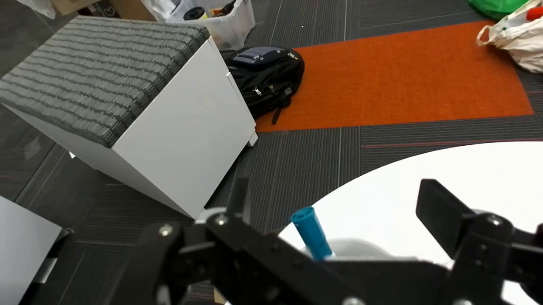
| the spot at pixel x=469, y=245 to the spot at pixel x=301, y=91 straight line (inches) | 54.2 |
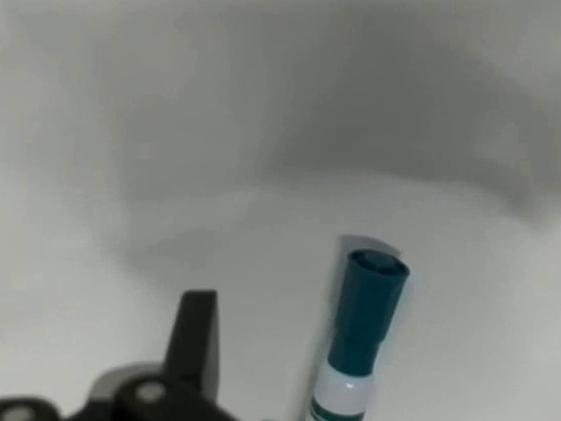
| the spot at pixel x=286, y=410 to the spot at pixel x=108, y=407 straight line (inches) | 5.2 |
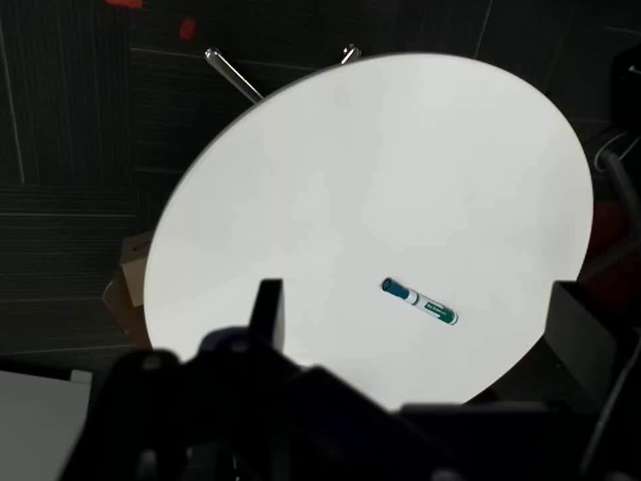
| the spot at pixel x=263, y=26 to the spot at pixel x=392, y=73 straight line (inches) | 27.8 |
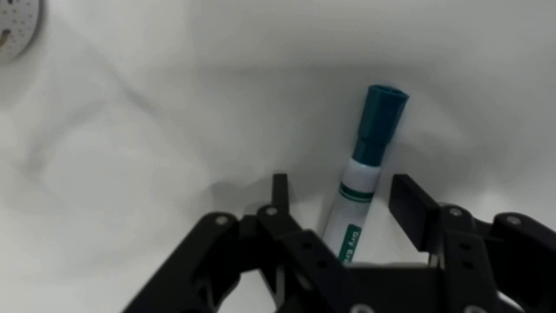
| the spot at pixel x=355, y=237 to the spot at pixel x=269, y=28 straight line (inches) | 4.4 |
